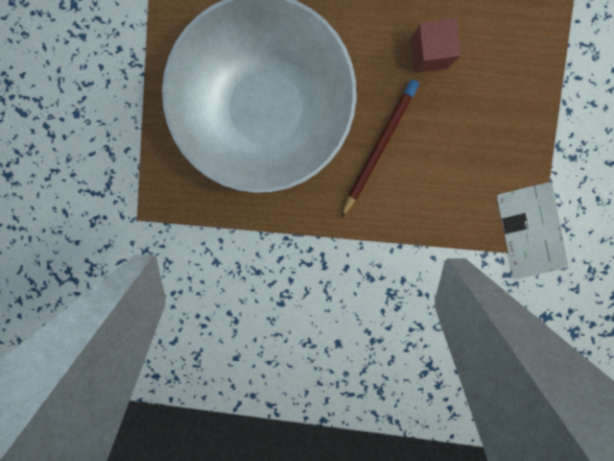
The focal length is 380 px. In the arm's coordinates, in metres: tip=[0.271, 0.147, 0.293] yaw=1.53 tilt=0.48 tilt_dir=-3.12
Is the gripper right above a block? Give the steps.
Block: at (436, 45)
Going straight down, the gripper lands at: (310, 223)
Gap right in the image ≈ 0.108 m
Gap up in the image ≈ 0.158 m
Image right, in the arm's axes = (cos(yaw), sin(yaw)) = (cos(1.53), sin(1.53)) = (0.041, 0.999)
Image up, in the arm's axes = (-sin(yaw), cos(yaw)) = (-0.999, 0.041)
Move = gap right × image right + gap up × image up = 0.108 × (0.041, 0.999) + 0.158 × (-0.999, 0.041) = (-0.153, 0.114) m
Goal = tip + move = (0.271, 0.147) + (-0.153, 0.114) = (0.118, 0.261) m
Distance to move = √((-0.153)² + 0.114²) = 0.191 m
Lined up (within 0.02 m)? 0.191 ≥ 0.02, so no
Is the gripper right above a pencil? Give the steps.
Pencil: at (381, 144)
Going straight down, the gripper lands at: (310, 223)
Gap right in the image ≈ 0.067 m
Gap up in the image ≈ 0.076 m
Image right, in the arm's axes = (cos(yaw), sin(yaw)) = (cos(1.53), sin(1.53)) = (0.041, 0.999)
Image up, in the arm's axes = (-sin(yaw), cos(yaw)) = (-0.999, 0.041)
Move = gap right × image right + gap up × image up = 0.067 × (0.041, 0.999) + 0.076 × (-0.999, 0.041) = (-0.073, 0.070) m
Goal = tip + move = (0.271, 0.147) + (-0.073, 0.070) = (0.198, 0.217) m
Distance to move = √((-0.073)² + 0.070²) = 0.101 m
Lined up (within 0.02 m)? 0.101 ≥ 0.02, so no
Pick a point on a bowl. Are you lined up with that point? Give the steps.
Bowl: at (259, 93)
Going straight down, the gripper lands at: (310, 223)
Gap right in the image ≈ -0.050 m
Gap up in the image ≈ 0.124 m
Image right, in the arm's axes = (cos(yaw), sin(yaw)) = (cos(1.53), sin(1.53)) = (0.041, 0.999)
Image up, in the arm's axes = (-sin(yaw), cos(yaw)) = (-0.999, 0.041)
Move = gap right × image right + gap up × image up = -0.050 × (0.041, 0.999) + 0.124 × (-0.999, 0.041) = (-0.126, -0.045) m
Goal = tip + move = (0.271, 0.147) + (-0.126, -0.045) = (0.145, 0.102) m
Distance to move = √((-0.126)² + (-0.045)²) = 0.134 m
Lined up (within 0.02 m)? 0.134 ≥ 0.02, so no
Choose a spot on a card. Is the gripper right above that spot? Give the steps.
Card: at (532, 230)
Going straight down, the gripper lands at: (310, 223)
Gap right in the image ≈ 0.217 m
Gap up in the image ≈ -0.005 m
Image right, in the arm's axes = (cos(yaw), sin(yaw)) = (cos(1.53), sin(1.53)) = (0.041, 0.999)
Image up, in the arm's axes = (-sin(yaw), cos(yaw)) = (-0.999, 0.041)
Move = gap right × image right + gap up × image up = 0.217 × (0.041, 0.999) + (-0.005) × (-0.999, 0.041) = (0.014, 0.217) m
Goal = tip + move = (0.271, 0.147) + (0.014, 0.217) = (0.285, 0.364) m
Distance to move = √(0.014² + 0.217²) = 0.217 m
Lined up (within 0.02 m)? 0.217 ≥ 0.02, so no
